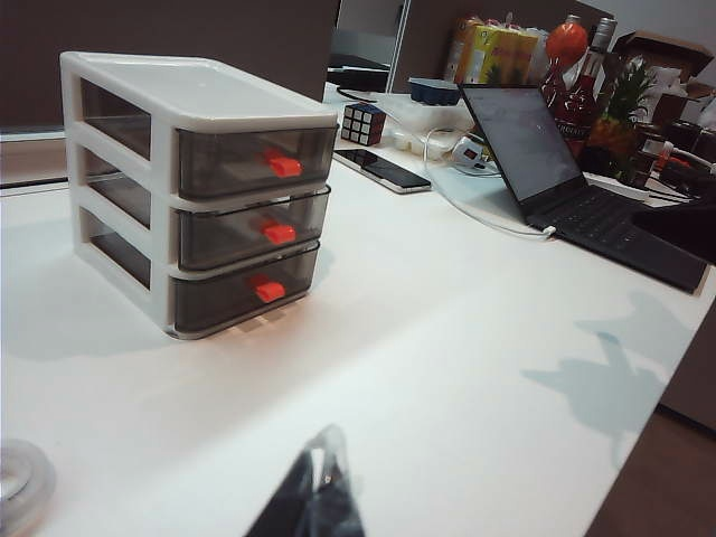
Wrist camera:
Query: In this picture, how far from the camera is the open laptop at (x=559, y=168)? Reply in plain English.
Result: 87.5 centimeters from the camera.
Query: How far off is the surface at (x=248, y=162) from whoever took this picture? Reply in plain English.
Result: Roughly 33.3 centimeters.
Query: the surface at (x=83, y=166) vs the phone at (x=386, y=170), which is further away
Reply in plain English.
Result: The phone at (x=386, y=170) is deeper.
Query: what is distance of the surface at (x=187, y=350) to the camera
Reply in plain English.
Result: Roughly 35.7 centimeters from the viewpoint.
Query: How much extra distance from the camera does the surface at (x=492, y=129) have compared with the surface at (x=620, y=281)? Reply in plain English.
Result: It's 13.6 centimeters farther away.
